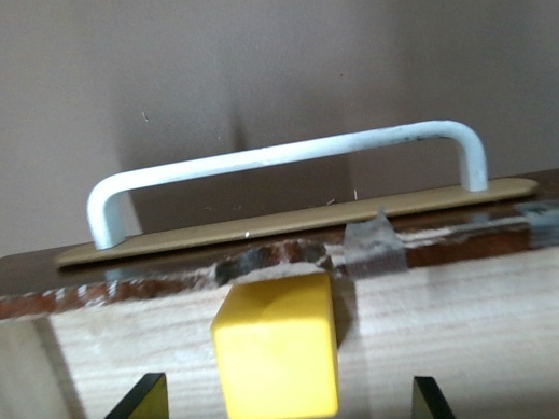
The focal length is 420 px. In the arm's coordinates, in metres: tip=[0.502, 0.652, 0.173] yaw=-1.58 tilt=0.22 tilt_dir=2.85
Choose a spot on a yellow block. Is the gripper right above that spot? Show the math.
Yellow block: at (277, 346)
Going straight down, the gripper lands at: (298, 361)
Offset right in the picture ~ -0.009 m
Offset up in the picture ~ 0.008 m
Picture right, in the arm's axes = (cos(yaw), sin(yaw)) = (cos(-1.58), sin(-1.58)) = (-0.009, -1.000)
Picture up, in the arm's axes = (-sin(yaw), cos(yaw)) = (1.000, -0.009)
Move = offset right * picture right + offset up * picture up = -0.009 * (-0.009, -1.000) + 0.008 * (1.000, -0.009) = (0.008, 0.009) m
New position = tip + move = (0.502, 0.652) + (0.008, 0.009) = (0.510, 0.661) m
Length of the move = sqrt(0.008**2 + 0.009**2) = 0.012 m
Lined up (within 0.02 m)? 0.012 < 0.02, so yes
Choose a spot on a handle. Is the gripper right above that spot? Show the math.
Handle: at (285, 157)
Going straight down, the gripper lands at: (298, 361)
Offset right in the picture ~ -0.004 m
Offset up in the picture ~ 0.086 m
Picture right, in the arm's axes = (cos(yaw), sin(yaw)) = (cos(-1.58), sin(-1.58)) = (-0.009, -1.000)
Picture up, in the arm's axes = (-sin(yaw), cos(yaw)) = (1.000, -0.009)
Move = offset right * picture right + offset up * picture up = -0.004 * (-0.009, -1.000) + 0.086 * (1.000, -0.009) = (0.086, 0.003) m
New position = tip + move = (0.502, 0.652) + (0.086, 0.003) = (0.588, 0.655) m
Length of the move = sqrt(0.086**2 + 0.003**2) = 0.086 m
Lined up (within 0.02 m)? 0.086 >= 0.02, so no
